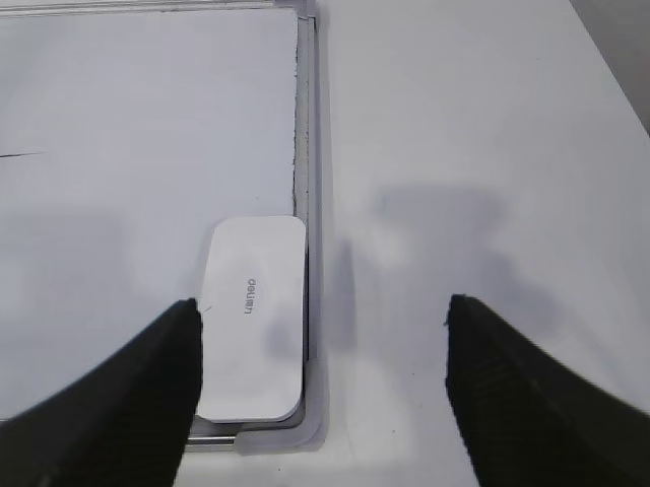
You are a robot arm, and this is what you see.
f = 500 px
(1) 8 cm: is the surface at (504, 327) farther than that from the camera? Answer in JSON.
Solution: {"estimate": true}
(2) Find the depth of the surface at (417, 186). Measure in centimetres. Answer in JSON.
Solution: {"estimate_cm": 39.4}
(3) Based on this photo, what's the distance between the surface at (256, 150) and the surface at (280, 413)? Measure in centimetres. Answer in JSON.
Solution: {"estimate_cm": 22.4}
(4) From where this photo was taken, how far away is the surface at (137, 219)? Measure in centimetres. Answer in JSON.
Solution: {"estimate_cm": 37.5}
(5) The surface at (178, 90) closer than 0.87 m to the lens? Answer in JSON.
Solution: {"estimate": true}
